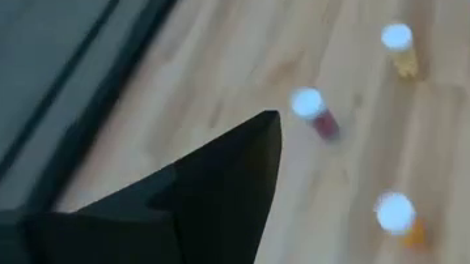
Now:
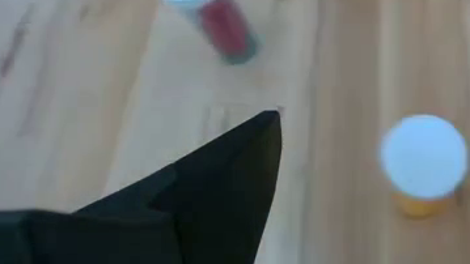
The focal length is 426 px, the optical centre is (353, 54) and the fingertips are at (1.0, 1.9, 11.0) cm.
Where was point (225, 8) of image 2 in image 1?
[324, 117]
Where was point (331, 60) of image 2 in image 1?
[378, 146]
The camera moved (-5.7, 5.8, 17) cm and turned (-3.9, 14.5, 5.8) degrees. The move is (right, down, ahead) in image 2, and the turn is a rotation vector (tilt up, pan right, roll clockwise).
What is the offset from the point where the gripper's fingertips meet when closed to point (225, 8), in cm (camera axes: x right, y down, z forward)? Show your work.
Same point in image 1: (324, 117)
Lens distortion: small
With the camera's turn undone = (324, 117) rotated by (3.9, -14.5, -5.8) degrees = (218, 98)
Parallax in y = 98 - 8 = 90 px
Pixels from centre = 98 - 54 = 44 px
Depth = (focal length * move down - pixels from centre * move ahead) / parallax = (426 * 5.8 - 44 * 17) / 90 = (2470.8 - 748) / 90 = 1722.8 / 90 = 19.1 cm
Right of the camera = (x - centre x) * depth / focal length = (225 - 353) * 19.1 / 426 = -5.7 cm
Down from the camera = (y - centre y) * depth / focal length = (8 - 54) * 19.1 / 426 = -2.1 cm
Offset = (right, down, depth) - fingertips = (-5.7, -2.1, 19.1) - (1.0, 1.9, 11.0) = (-6.7, -4.0, 8.1) cm
Would the fingertips close on that exact spot? no
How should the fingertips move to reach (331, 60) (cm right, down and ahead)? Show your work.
Same point in image 1: (378, 146)
Lens distortion: small
With the camera's turn undone = (378, 146) rotated by (3.9, -14.5, -5.8) degrees = (277, 120)
Parallax in y = 120 - 60 = 60 px
Pixels from centre = 120 - 54 = 66 px
Depth = (focal length * move down - pixels from centre * move ahead) / parallax = (426 * 5.8 - 66 * 17) / 60 = (2470.8 - 1122) / 60 = 1348.8 / 60 = 22.5 cm
Right of the camera = (x - centre x) * depth / focal length = (331 - 353) * 22.5 / 426 = -1.2 cm
Down from the camera = (y - centre y) * depth / focal length = (60 - 54) * 22.5 / 426 = 0.3 cm
Offset = (right, down, depth) - fingertips = (-1.2, 0.3, 22.5) - (1.0, 1.9, 11.0) = (-2.2, -1.6, 11.5) cm
Would the fingertips close on that exact spot? no
